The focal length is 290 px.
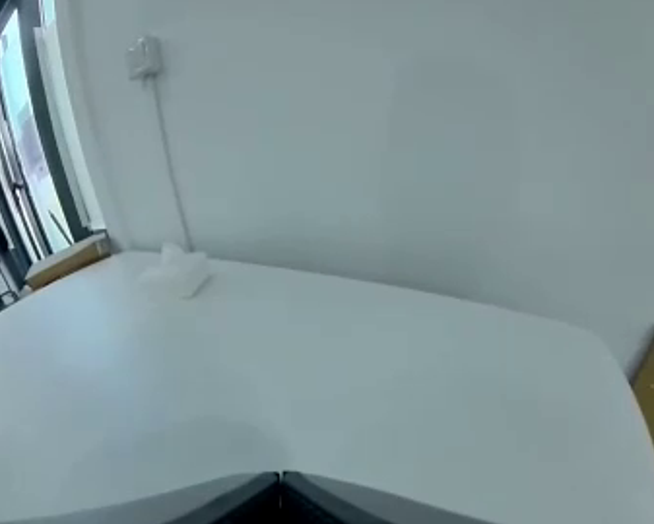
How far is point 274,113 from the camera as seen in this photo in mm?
544

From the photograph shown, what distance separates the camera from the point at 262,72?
1.709ft

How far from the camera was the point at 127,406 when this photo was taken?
8.93 inches

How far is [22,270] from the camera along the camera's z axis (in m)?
1.791

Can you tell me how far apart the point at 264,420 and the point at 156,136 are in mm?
734

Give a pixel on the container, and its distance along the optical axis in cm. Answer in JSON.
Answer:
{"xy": [183, 274], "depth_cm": 46.3}

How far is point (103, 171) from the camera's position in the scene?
766mm

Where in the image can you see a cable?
(163, 142)

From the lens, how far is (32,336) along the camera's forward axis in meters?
0.366

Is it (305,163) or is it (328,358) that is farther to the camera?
(305,163)

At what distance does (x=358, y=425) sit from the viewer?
21.3 cm

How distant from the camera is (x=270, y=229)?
64.3cm

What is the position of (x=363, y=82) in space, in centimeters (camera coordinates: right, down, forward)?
(6.4, -29.6, 47.1)

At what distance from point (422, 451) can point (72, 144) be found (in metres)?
2.008

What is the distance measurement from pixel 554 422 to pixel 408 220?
387 millimetres

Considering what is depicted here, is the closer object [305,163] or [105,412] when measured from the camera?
[105,412]

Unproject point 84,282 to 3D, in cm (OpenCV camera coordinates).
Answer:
(-60.6, 2.2, 60.0)

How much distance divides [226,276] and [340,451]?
408 mm

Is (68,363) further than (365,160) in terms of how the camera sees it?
No
